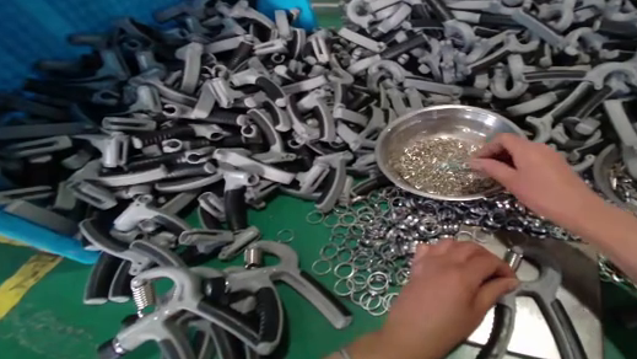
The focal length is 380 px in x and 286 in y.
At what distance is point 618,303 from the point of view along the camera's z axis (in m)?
0.337

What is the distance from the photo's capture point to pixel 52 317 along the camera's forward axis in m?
0.529

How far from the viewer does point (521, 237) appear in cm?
40.6

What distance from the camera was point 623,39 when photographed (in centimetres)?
45.7

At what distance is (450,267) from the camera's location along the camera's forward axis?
12.72 inches

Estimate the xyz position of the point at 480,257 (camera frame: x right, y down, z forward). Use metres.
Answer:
(0.145, 0.093, 0.334)

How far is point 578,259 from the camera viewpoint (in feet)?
1.223

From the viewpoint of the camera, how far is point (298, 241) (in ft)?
1.655

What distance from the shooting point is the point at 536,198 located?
1.003 feet

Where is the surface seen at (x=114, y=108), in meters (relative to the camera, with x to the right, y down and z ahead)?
(-0.262, -0.130, 0.567)

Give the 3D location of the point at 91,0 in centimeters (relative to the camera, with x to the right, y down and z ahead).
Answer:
(-32.6, -35.4, 60.3)

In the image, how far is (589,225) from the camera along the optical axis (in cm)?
27.1

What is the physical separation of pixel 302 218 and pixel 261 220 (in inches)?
2.16
